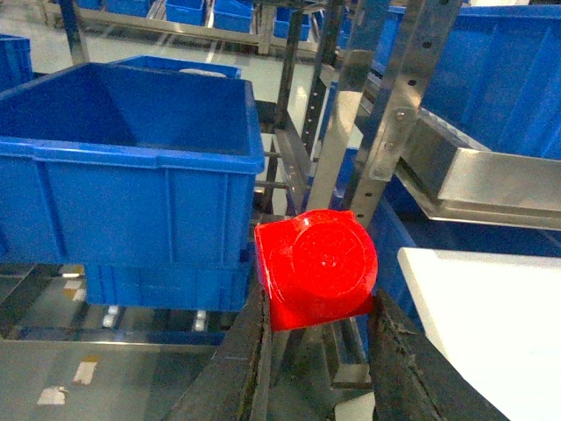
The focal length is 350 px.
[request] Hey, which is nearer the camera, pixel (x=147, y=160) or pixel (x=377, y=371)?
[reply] Pixel (x=377, y=371)
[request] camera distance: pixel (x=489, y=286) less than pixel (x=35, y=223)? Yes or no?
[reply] No
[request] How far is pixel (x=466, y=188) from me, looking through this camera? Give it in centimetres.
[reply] Approximately 45 centimetres
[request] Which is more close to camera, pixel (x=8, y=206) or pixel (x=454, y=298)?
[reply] Pixel (x=8, y=206)
